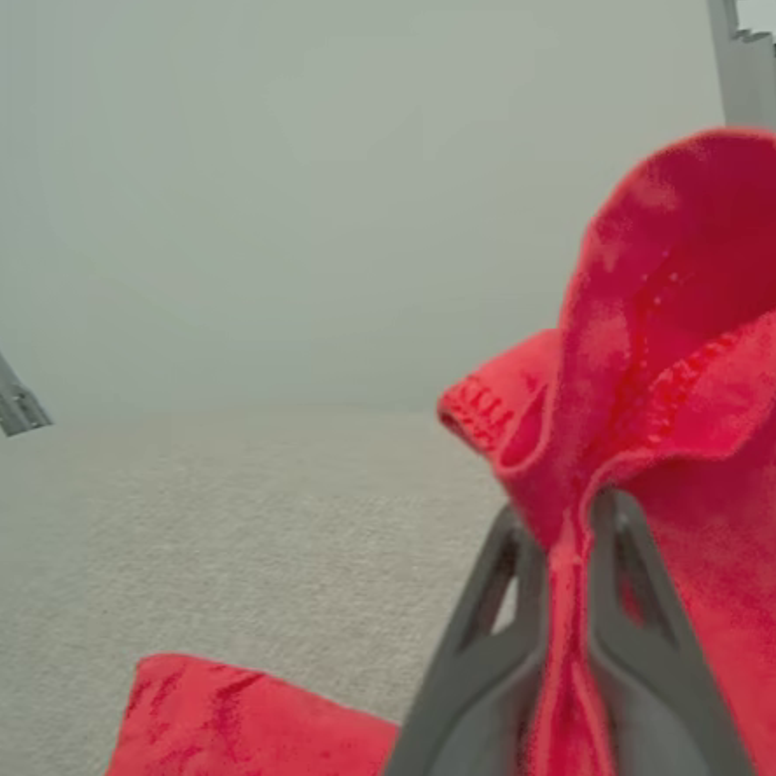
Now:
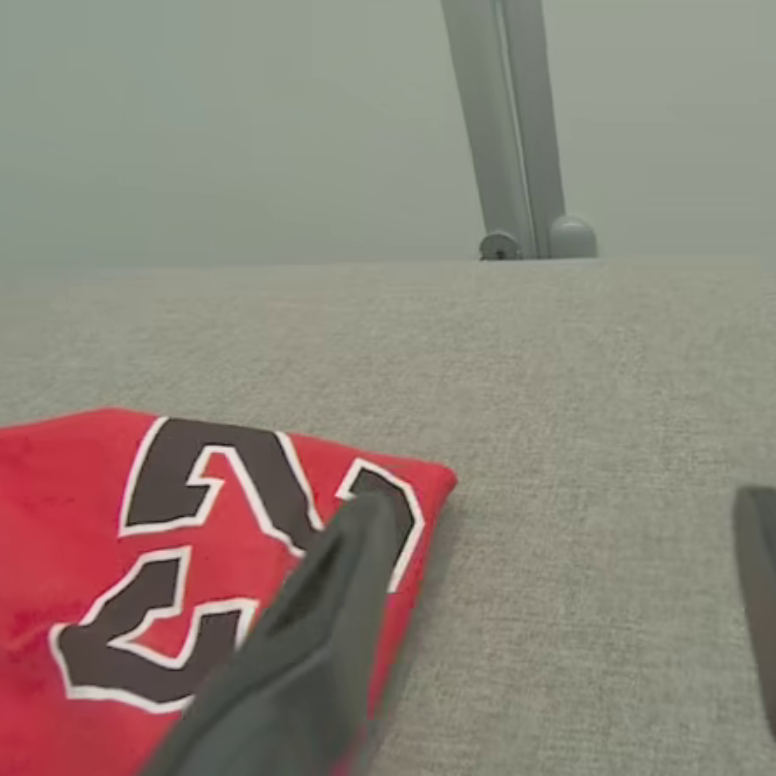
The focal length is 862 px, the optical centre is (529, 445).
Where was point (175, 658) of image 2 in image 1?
out of view
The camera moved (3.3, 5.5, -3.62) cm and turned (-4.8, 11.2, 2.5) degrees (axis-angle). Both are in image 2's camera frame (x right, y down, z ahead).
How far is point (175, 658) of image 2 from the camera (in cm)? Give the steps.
Same point in image 1: out of view, so can't triangulate
Estimated depth ≈ 19.3 cm
